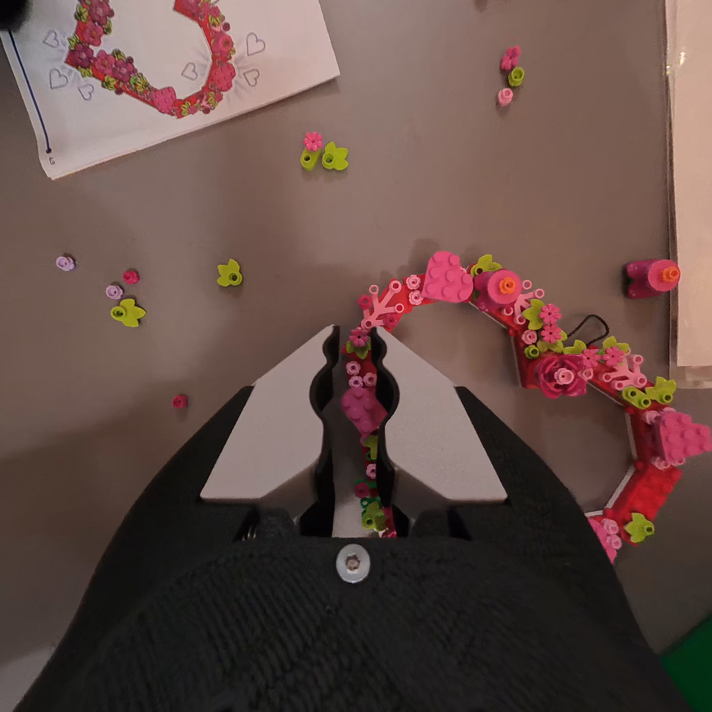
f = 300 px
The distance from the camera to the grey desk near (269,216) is 167 mm.
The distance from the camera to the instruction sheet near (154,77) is 164 mm.
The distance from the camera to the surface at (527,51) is 161 mm.
